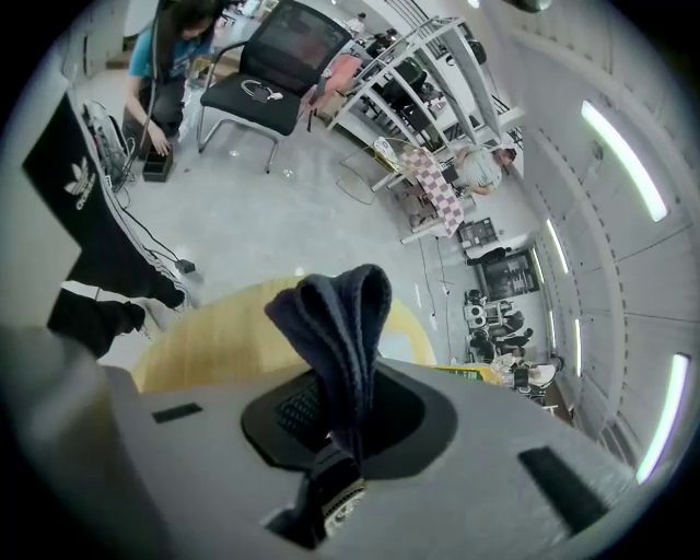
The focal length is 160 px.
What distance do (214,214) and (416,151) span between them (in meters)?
1.759

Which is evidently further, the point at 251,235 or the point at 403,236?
the point at 403,236

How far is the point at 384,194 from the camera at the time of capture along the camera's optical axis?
2012 millimetres

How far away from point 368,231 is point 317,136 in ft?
3.954

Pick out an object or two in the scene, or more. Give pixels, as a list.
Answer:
- folded dark blue cloth (335, 312)
- table (212, 339)

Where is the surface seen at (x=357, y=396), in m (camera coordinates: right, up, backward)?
(0.003, -0.058, -0.068)

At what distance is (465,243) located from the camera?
493.0 cm

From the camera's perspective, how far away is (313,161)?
130.6 centimetres

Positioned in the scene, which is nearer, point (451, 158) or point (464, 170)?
point (464, 170)

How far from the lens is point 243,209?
826 mm

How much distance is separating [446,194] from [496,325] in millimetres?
4483

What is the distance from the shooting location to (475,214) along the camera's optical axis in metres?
4.769

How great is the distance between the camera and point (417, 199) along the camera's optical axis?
9.442ft

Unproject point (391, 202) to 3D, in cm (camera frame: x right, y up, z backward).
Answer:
(53.2, 97.4, -207.4)

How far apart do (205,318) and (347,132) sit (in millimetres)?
2681

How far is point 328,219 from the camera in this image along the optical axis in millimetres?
1259

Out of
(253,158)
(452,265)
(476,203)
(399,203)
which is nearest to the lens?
(253,158)

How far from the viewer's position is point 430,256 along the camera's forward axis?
8.337ft
